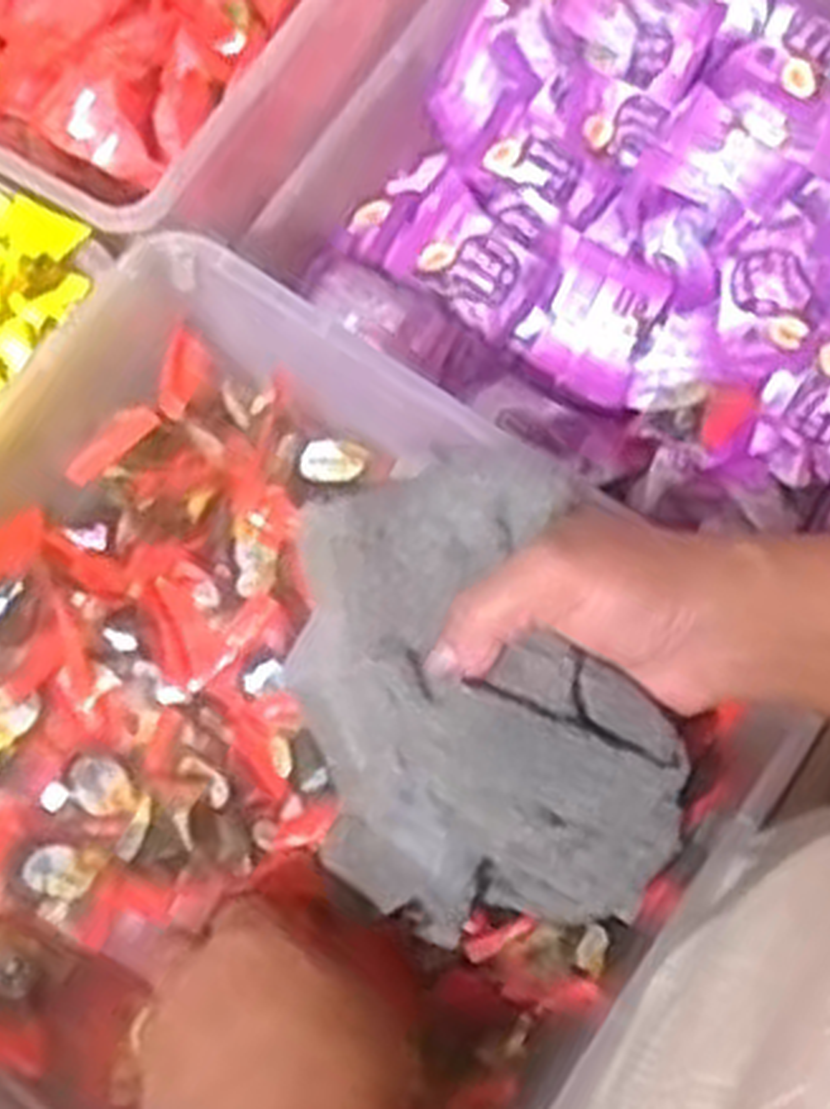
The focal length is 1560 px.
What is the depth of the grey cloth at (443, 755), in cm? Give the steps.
Opposite edges: (452, 451), (449, 946)
Real size ~ 16.6 cm
Size in the image = sqrt((452 - 449)**2 + (946 - 451)**2) = 495 px
Depth = focal length * real size / size in the image = 1560 * 16.6 / 495 = 52.3 cm
